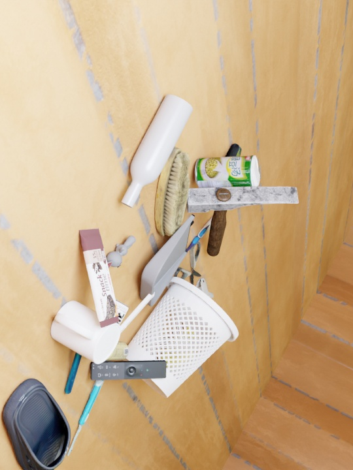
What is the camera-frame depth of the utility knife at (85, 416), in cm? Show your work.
Edge pixels: (100, 380), (67, 455)
Actual span across the view ≈ 16.9 cm
Apparent span = √((100 - 67)² + (455 - 380)²) = 82 px
Focal length ≈ 600 px
Depth = focal length × actual span / apparent span = 600 × 16.9 / 82 = 123.7 cm
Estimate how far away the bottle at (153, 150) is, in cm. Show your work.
Edge pixels: (181, 98), (125, 205)
Actual span across the view ≈ 20.2 cm
Apparent span = √((181 - 125)² + (205 - 98)²) = 121 px
Depth = focal length × actual span / apparent span = 600 × 20.2 / 121 = 100.2 cm
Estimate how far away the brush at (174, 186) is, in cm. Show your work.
Edge pixels: (179, 148), (165, 237)
Actual span across the view ≈ 17.0 cm
Apparent span = √((179 - 165)² + (237 - 148)²) = 90 px
Depth = focal length × actual span / apparent span = 600 × 17.0 / 90 = 113.3 cm
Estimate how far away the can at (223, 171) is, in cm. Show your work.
Edge pixels: (194, 172), (259, 170)
Actual span across the view ≈ 13.2 cm
Apparent span = √((259 - 194)² + (172 - 170)²) = 65 px
Depth = focal length × actual span / apparent span = 600 × 13.2 / 65 = 121.8 cm
